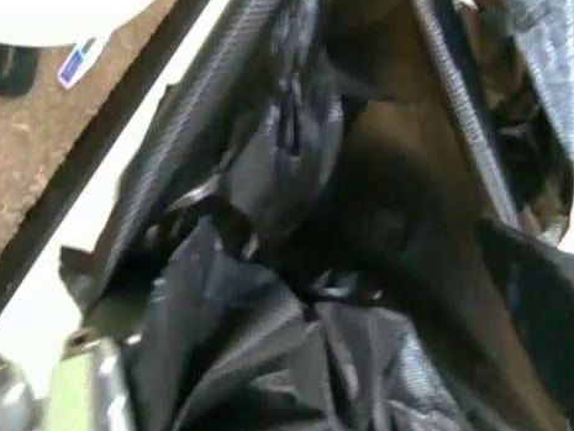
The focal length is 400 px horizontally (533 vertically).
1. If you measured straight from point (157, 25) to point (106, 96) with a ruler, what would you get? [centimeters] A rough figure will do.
10 centimeters
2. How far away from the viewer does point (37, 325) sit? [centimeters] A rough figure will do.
44 centimeters
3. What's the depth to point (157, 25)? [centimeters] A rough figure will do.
57 centimeters
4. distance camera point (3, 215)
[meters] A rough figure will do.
0.48 meters
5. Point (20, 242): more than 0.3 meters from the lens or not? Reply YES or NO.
YES
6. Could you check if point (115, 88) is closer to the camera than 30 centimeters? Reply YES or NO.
NO
